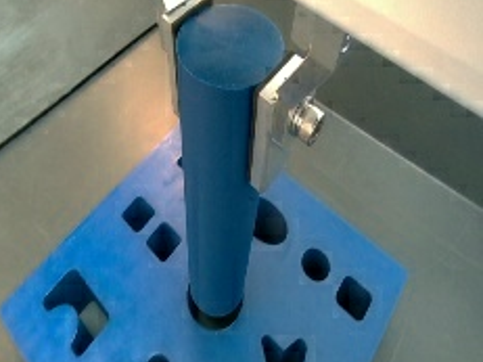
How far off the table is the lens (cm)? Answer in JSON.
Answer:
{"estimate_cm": 28.6}
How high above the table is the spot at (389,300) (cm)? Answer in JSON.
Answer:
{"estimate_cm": 5.0}
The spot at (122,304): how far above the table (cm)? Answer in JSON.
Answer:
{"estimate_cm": 5.1}
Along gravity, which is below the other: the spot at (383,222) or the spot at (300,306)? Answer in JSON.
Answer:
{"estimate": "spot at (383,222)"}
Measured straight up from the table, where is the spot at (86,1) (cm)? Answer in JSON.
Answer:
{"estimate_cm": 5.2}
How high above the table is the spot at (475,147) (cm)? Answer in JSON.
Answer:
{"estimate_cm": 3.5}
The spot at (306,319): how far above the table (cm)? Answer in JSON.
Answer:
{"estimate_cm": 5.1}
